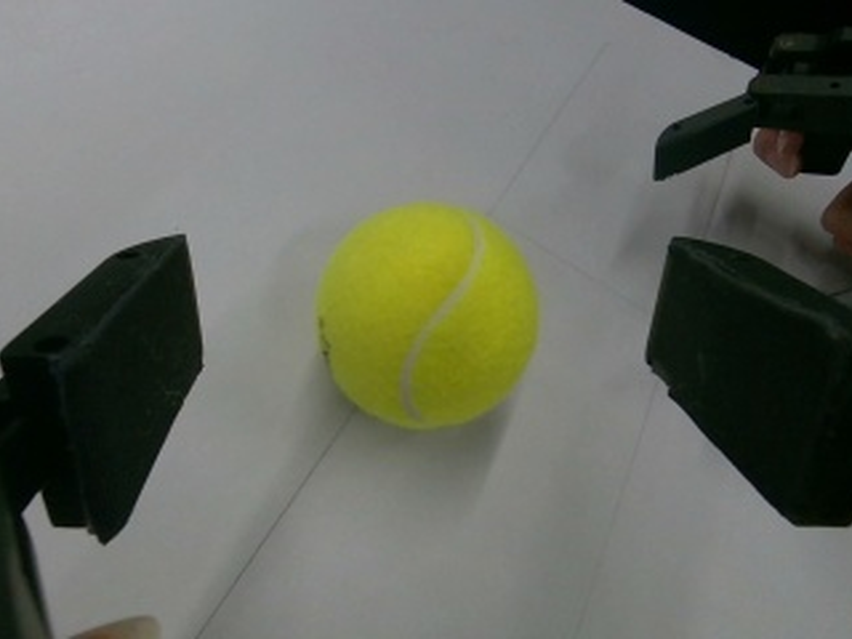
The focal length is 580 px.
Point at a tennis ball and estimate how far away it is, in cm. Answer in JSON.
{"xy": [424, 286], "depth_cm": 14.6}
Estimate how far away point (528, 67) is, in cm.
32.4
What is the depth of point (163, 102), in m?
0.242
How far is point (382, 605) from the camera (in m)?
0.161
